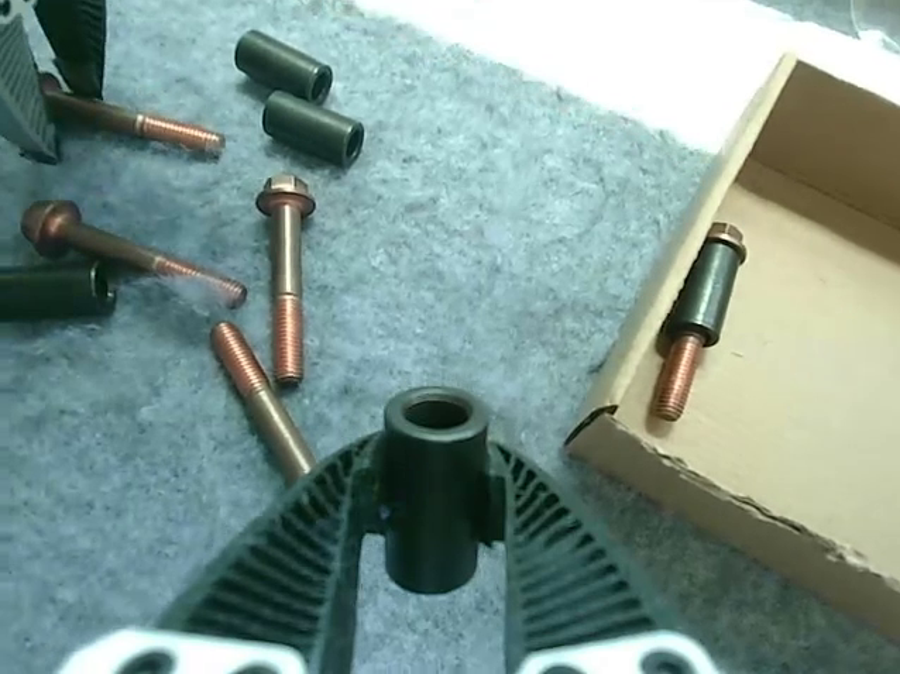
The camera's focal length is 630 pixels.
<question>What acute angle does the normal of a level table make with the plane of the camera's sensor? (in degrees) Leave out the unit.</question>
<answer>67</answer>
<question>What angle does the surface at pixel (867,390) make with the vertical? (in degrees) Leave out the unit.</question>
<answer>90</answer>
